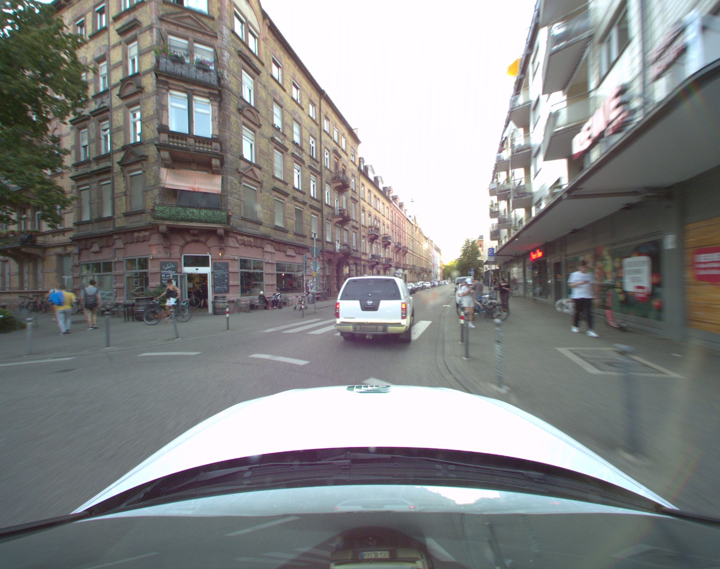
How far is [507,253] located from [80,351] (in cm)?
2456

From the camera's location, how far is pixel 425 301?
21019mm

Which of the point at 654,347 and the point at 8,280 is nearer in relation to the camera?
the point at 654,347

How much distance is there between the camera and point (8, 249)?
17.2 meters

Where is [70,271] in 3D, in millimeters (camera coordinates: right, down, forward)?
(-18305, -730, 16728)

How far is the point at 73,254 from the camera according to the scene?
53.3 ft

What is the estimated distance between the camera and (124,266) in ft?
46.8

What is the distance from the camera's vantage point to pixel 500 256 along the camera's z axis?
2440 centimetres

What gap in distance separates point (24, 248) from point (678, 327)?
98.3 feet

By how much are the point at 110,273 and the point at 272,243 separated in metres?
8.75

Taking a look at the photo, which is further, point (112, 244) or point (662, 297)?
point (112, 244)

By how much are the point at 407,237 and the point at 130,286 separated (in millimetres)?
52125

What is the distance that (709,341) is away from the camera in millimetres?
5132

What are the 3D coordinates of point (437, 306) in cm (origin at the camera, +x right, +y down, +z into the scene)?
(456, 148, 1693)

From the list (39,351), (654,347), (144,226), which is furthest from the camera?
(144,226)

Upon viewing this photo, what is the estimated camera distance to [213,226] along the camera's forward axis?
1338 centimetres

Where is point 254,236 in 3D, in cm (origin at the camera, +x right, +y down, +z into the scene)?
(-665, -276, 1618)

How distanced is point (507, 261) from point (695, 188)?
2565 cm

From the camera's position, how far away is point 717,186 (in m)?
4.89

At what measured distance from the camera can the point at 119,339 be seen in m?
8.51

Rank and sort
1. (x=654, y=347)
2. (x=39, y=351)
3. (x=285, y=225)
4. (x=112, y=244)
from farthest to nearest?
(x=285, y=225) → (x=112, y=244) → (x=39, y=351) → (x=654, y=347)

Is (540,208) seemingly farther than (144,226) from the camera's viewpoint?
No

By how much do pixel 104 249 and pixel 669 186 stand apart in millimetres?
23254
